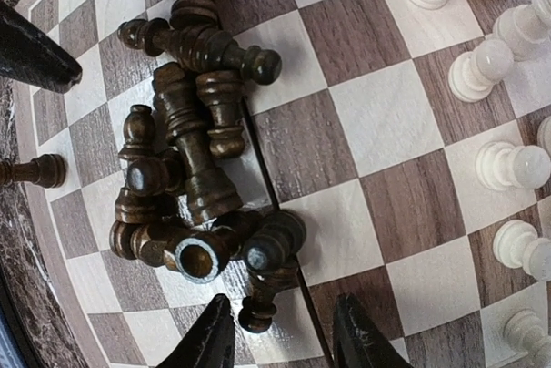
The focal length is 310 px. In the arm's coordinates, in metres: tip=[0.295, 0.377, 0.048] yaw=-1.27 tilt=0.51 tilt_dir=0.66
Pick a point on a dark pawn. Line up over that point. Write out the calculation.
Dark pawn: pixel (279, 240)
Spot straight below the gripper: (288, 298)
Error right in the image ≈ 0.001 m
Error up in the image ≈ 0.028 m
Image right, in the arm's axes = (cos(yaw), sin(yaw)) = (cos(-1.27), sin(-1.27)) = (0.296, -0.955)
Image up, in the arm's axes = (-sin(yaw), cos(yaw)) = (0.955, 0.296)
Move = error right · image right + error up · image up = 0.001 · (0.296, -0.955) + 0.028 · (0.955, 0.296) = (0.027, 0.007) m
New position = tip + move = (0.295, 0.377) + (0.027, 0.007) = (0.322, 0.384) m
Length of the move = √(0.027² + 0.007²) = 0.028 m
Lined up to begin with (within 0.02 m)? 0.028 ≥ 0.02, so no
